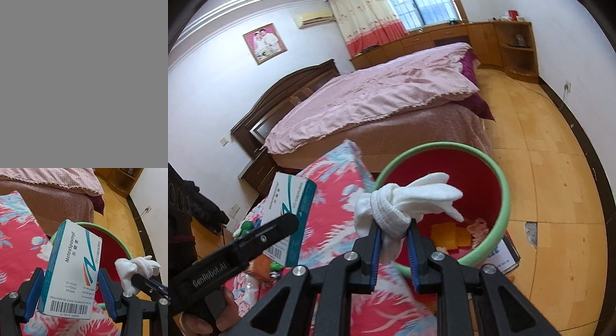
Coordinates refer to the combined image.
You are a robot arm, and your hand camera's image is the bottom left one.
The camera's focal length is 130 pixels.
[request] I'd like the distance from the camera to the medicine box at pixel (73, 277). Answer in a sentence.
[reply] The medicine box at pixel (73, 277) has a depth from the camera of 10.7 cm.
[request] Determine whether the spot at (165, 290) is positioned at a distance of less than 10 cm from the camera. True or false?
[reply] False
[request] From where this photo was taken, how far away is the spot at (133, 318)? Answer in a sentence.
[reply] Along the camera's viewing axis, the spot at (133, 318) is 6.2 cm out.
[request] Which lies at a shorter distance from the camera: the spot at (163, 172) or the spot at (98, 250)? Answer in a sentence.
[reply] From the camera's viewpoint, the closer of the spot at (163, 172) and the spot at (98, 250) is the spot at (98, 250).
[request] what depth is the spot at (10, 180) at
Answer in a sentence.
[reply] In camera coordinates, the spot at (10, 180) has a depth of 54.1 cm.
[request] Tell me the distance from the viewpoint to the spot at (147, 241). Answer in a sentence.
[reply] The estimated depth of the spot at (147, 241) from the camera is 135.0 cm.
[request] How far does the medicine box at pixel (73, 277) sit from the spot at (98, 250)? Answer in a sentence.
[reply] The spot at (98, 250) and the medicine box at pixel (73, 277) are 4.2 cm apart.
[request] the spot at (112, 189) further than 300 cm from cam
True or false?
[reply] False
